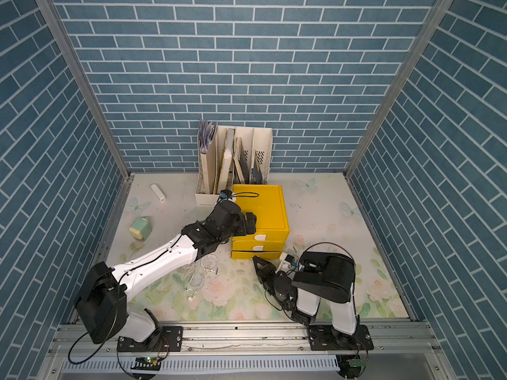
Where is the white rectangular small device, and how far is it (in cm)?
(162, 198), 109.5 cm
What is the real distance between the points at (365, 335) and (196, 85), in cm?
106.3
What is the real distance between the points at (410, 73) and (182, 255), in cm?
102.1
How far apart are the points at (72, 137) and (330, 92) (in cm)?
100.2
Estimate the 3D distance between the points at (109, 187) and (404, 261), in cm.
129.1
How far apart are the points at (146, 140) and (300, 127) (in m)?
0.725
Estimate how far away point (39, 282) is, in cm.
69.2
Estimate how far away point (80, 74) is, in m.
0.852
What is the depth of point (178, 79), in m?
0.897
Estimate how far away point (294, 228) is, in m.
1.021
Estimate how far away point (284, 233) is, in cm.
76.8
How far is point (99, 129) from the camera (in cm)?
102.9
